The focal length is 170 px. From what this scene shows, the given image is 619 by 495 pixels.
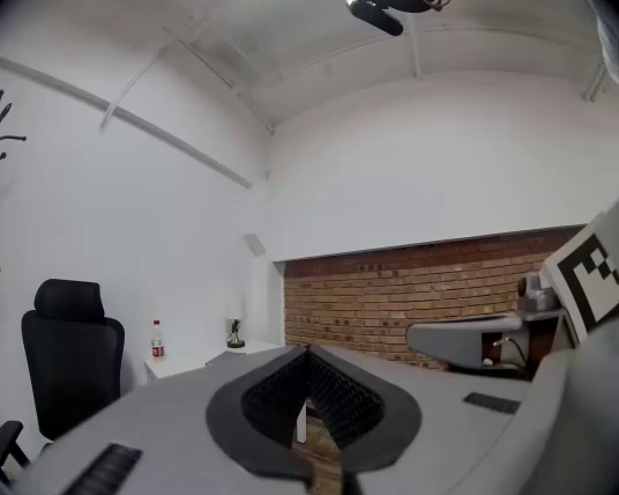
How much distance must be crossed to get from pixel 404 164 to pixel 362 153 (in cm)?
36.6

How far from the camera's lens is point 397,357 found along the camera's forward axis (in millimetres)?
1045

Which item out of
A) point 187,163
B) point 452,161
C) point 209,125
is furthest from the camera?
point 209,125

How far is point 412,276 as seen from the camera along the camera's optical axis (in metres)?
1.13

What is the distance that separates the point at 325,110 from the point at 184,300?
7.166 feet

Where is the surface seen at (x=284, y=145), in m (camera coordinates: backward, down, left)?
(-1.787, -1.146, 0.274)

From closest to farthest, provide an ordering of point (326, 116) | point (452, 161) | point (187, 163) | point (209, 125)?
point (452, 161) < point (187, 163) < point (209, 125) < point (326, 116)

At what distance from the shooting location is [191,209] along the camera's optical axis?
110.4 centimetres

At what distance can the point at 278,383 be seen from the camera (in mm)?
69

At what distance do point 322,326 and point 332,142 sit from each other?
5.407 feet

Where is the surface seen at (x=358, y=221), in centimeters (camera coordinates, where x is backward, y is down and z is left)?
(-124.6, -19.2, -36.0)

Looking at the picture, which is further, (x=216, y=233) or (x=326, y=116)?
(x=326, y=116)

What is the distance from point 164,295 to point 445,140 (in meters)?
2.23

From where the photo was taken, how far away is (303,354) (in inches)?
3.56

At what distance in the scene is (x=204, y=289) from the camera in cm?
111.7

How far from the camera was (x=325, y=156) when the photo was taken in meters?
1.50

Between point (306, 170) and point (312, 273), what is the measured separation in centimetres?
95.5

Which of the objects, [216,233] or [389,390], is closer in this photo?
[389,390]

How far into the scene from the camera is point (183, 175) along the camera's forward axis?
1058 millimetres

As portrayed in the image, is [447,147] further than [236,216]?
No

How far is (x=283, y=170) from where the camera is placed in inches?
67.11

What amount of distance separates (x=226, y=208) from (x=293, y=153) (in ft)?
2.93

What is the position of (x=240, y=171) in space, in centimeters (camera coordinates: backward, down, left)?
(-147.8, -70.2, 62.9)
